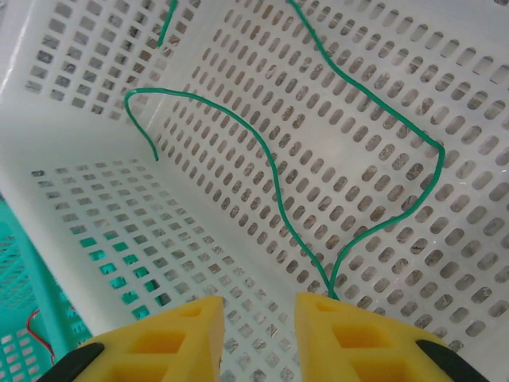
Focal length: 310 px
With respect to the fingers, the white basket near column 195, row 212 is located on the left.
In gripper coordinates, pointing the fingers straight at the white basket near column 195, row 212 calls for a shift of 5 cm to the left and 4 cm down.
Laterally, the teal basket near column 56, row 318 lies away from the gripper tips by 11 cm to the left.
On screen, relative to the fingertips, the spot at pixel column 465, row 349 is lower.
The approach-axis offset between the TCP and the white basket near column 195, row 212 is 14 cm.
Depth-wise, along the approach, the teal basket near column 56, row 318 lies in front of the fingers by 6 cm.
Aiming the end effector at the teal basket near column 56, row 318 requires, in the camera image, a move down.
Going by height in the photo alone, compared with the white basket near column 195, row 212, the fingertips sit lower.
